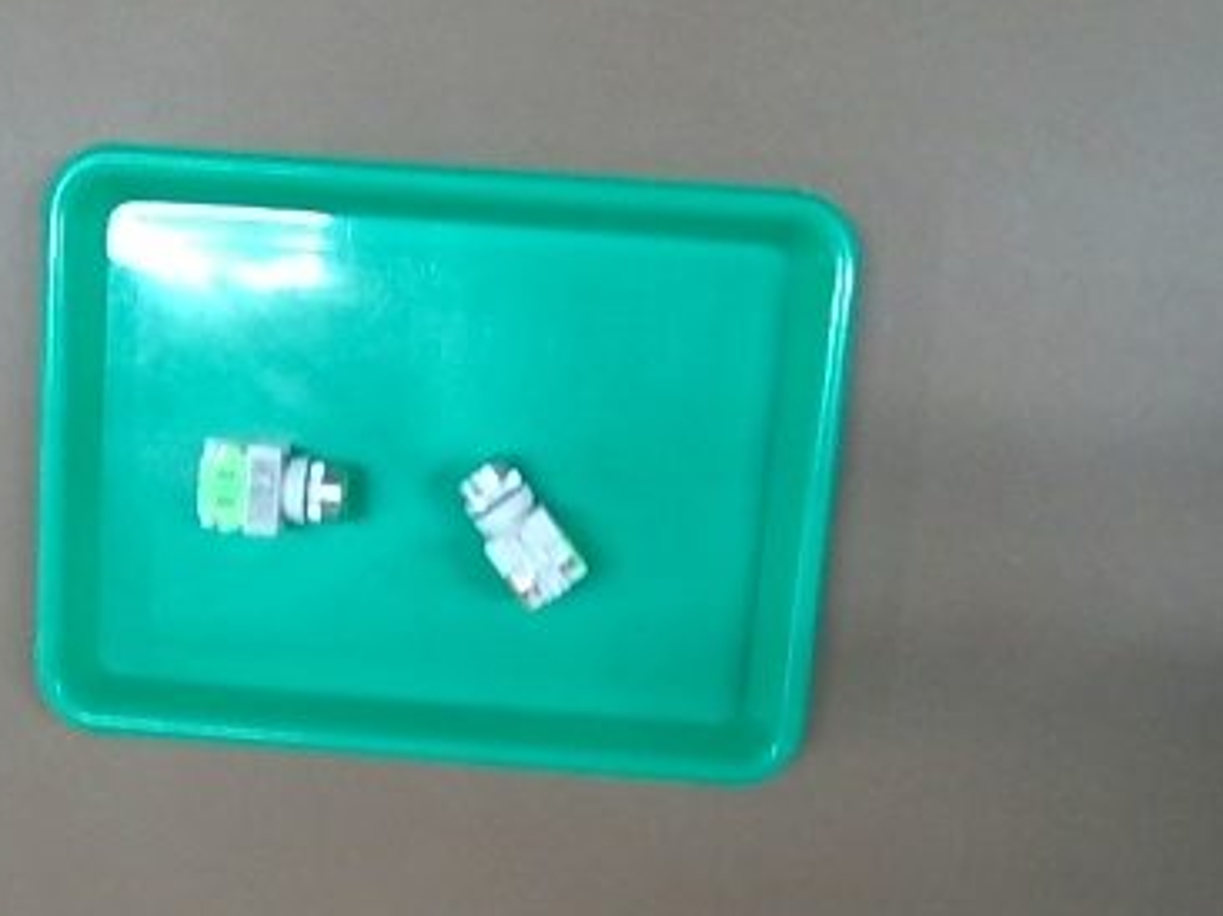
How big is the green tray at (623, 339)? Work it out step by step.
Actual size ~ 33.6 cm
Opposite edges: (46, 439), (829, 491)
Size in the image = sqrt((829 - 46)**2 + (491 - 439)**2) = 785 px
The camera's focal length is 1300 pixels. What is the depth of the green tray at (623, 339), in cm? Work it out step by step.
Depth = focal length * actual size / size in the image = 1300 * 33.6 / 785 = 55.6 cm
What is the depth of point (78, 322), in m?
0.556
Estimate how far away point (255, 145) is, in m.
0.555
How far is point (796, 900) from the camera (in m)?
0.602
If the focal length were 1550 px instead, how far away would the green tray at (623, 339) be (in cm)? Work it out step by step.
Depth = focal length * actual size / size in the image = 1550 * 33.6 / 785 = 66.3 cm
